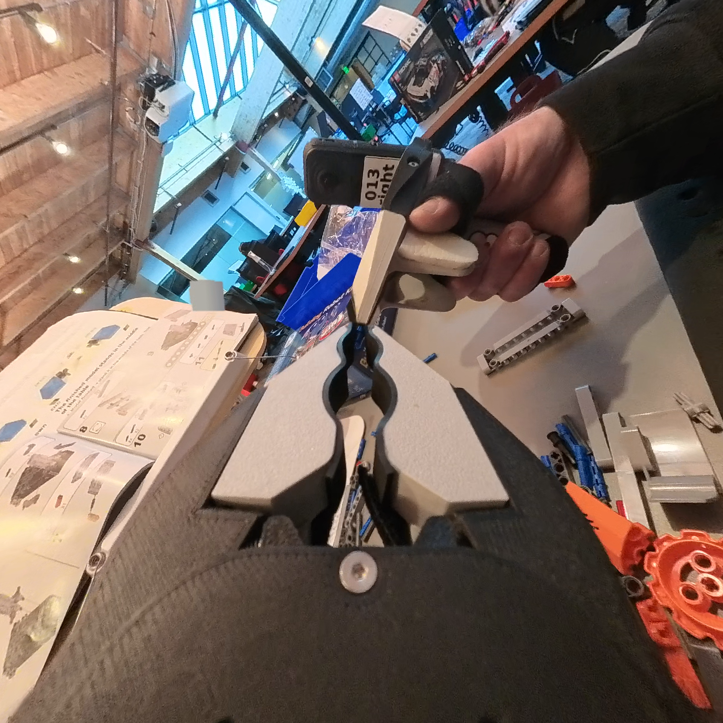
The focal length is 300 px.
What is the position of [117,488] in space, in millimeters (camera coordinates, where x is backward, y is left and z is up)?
(-237, 191, -99)

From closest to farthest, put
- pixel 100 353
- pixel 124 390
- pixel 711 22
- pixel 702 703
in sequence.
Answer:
pixel 702 703 → pixel 711 22 → pixel 124 390 → pixel 100 353

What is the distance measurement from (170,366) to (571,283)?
40.2 cm

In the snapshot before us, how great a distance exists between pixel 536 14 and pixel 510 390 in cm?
158.4

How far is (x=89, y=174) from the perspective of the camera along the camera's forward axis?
4.127 meters

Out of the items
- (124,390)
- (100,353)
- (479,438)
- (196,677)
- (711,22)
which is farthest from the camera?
(100,353)

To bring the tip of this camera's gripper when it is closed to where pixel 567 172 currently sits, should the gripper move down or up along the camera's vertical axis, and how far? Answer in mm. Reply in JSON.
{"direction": "up", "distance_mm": 97}

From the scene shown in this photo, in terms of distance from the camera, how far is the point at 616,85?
16.4 cm

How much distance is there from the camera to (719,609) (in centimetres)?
12.1

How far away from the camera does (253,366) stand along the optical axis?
348mm

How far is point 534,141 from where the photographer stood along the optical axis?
0.568 ft

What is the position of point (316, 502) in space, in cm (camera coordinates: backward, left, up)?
(-7.0, 1.0, -3.2)

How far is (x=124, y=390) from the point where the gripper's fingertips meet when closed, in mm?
301

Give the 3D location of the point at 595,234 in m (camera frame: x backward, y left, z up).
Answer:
(-0.273, -0.211, 0.114)

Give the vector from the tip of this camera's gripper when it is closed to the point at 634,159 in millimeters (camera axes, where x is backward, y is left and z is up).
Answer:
(-21, -156, 99)

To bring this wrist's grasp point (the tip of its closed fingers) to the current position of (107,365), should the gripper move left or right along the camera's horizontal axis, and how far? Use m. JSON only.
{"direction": "left", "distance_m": 0.286}

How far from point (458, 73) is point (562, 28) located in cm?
39.6

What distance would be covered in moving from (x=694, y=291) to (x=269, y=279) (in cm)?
267.4

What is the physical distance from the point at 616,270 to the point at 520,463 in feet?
0.829

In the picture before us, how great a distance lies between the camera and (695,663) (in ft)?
0.391

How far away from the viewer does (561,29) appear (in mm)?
1191

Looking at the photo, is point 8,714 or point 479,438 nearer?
point 479,438

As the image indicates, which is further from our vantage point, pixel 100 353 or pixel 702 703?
pixel 100 353

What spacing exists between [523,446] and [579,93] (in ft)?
0.704

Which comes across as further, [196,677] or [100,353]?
[100,353]

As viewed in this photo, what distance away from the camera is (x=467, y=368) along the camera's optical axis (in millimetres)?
302

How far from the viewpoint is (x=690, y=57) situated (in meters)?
0.153
